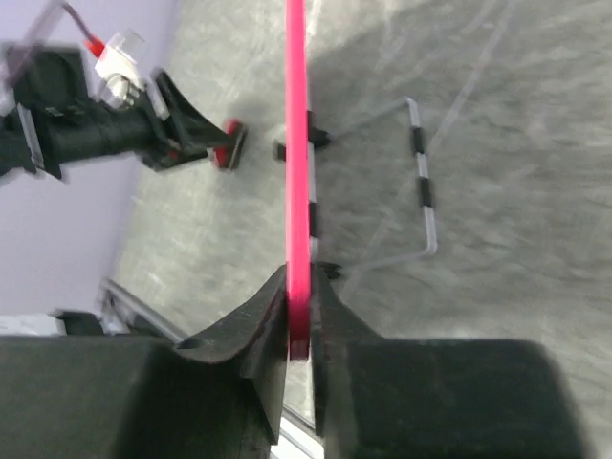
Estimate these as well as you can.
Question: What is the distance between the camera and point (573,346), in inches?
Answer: Roughly 9.3 in.

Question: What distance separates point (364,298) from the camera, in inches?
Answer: Roughly 13.8 in.

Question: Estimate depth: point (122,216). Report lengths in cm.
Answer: Roughly 81.7 cm.

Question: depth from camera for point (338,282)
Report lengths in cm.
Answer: Roughly 37.5 cm.

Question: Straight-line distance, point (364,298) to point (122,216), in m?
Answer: Roughly 0.665 m.

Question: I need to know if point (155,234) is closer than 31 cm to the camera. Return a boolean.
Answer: False

